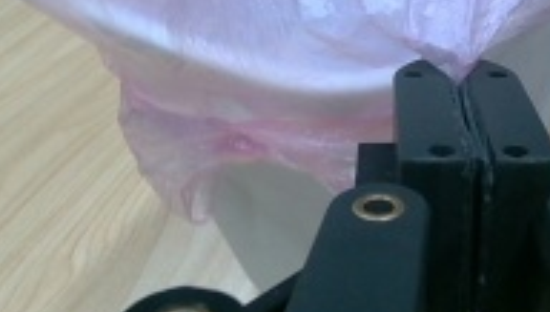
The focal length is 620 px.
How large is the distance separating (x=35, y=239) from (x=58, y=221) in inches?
0.47

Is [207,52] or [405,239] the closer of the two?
[405,239]

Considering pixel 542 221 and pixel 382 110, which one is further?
pixel 382 110

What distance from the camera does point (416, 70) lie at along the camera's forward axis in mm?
106

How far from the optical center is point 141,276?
0.292 m

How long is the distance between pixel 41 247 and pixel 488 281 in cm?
27.1

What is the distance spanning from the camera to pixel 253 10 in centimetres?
13.3

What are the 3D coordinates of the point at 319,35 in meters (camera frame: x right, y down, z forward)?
(0.009, -0.025, 0.127)

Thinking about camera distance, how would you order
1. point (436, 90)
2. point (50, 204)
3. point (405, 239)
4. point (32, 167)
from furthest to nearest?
1. point (32, 167)
2. point (50, 204)
3. point (436, 90)
4. point (405, 239)

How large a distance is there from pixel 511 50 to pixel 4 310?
250mm

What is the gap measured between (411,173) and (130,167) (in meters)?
0.275

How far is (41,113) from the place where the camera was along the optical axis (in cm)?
38.7

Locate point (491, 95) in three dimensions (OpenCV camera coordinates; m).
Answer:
(0.034, -0.009, 0.094)

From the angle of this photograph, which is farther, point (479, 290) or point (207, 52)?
point (207, 52)

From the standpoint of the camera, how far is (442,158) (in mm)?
78

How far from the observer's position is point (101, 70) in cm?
40.5

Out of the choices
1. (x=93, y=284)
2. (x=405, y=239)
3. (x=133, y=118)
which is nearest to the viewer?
(x=405, y=239)

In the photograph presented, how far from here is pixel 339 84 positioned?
122 mm

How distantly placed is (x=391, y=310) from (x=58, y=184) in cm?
30.8

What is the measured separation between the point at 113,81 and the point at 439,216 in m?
0.339

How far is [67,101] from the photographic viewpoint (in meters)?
0.391

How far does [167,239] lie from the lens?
303 mm

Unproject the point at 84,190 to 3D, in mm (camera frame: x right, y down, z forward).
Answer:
(-92, 16, 337)
